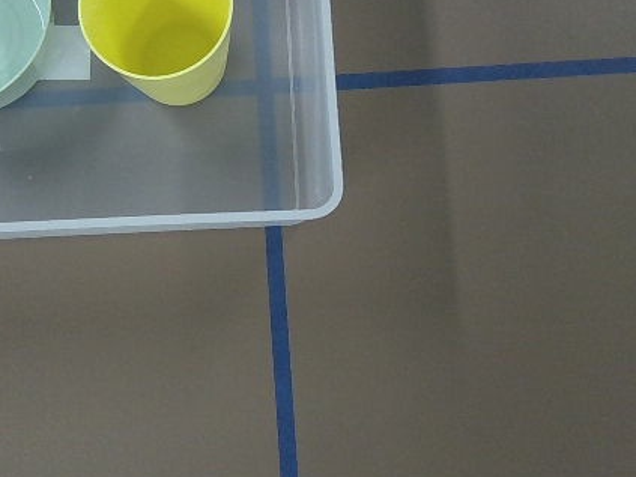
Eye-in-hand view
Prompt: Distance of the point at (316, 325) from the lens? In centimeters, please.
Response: 41.2

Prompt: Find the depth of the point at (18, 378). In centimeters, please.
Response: 39.7

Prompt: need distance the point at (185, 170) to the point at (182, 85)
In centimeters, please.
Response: 7.0

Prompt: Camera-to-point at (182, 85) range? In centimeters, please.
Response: 35.8

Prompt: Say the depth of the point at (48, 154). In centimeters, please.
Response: 41.1

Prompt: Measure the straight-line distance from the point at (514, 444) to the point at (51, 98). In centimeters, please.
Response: 34.1

